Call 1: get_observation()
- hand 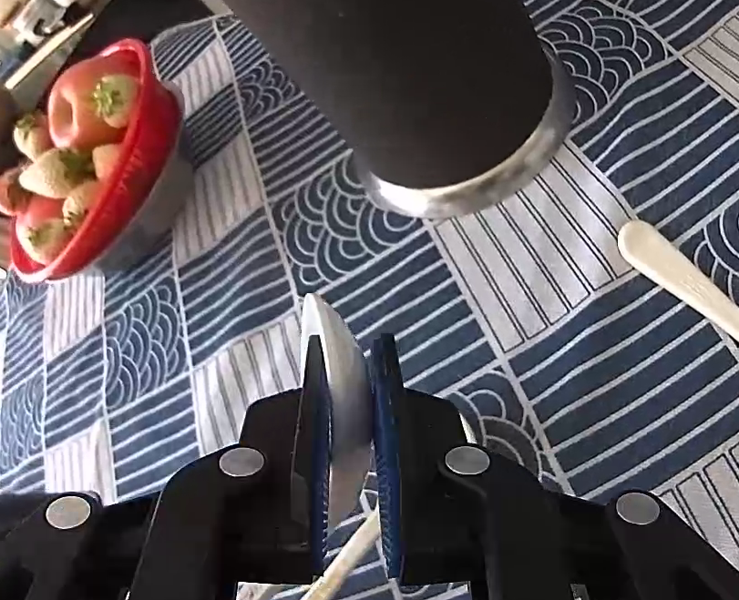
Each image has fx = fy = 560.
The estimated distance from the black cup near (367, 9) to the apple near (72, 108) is 240 mm.
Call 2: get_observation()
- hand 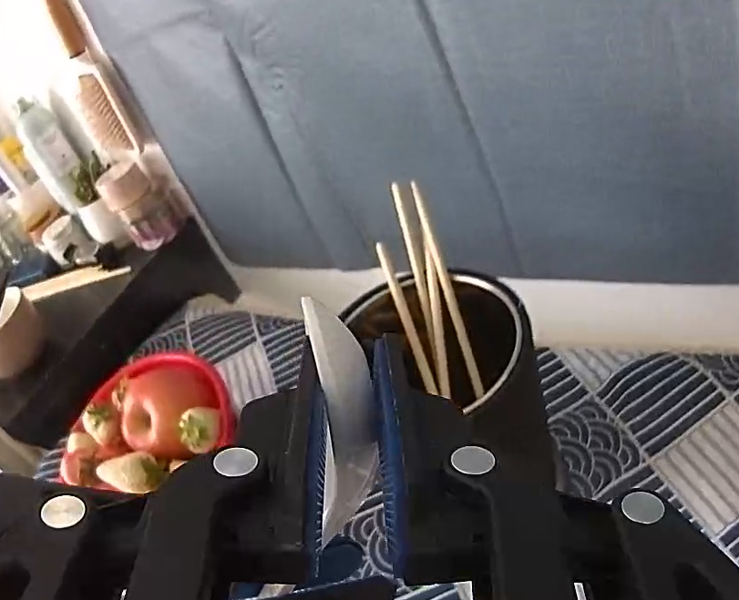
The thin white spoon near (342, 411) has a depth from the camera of 115 mm.
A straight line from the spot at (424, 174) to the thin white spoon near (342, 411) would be 362 mm long.
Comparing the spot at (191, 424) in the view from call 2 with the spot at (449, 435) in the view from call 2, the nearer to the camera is the spot at (449, 435) in the view from call 2.
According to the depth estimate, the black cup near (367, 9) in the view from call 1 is 163 mm from the camera.
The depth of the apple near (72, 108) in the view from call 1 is 307 mm.
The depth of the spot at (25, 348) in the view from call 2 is 537 mm.
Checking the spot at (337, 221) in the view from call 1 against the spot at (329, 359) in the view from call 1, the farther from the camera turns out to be the spot at (337, 221) in the view from call 1.
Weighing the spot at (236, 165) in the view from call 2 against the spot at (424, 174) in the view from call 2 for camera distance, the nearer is the spot at (424, 174) in the view from call 2.
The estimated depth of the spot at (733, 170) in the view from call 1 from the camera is 188 mm.
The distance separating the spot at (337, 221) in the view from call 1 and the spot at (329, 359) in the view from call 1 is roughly 177 mm.
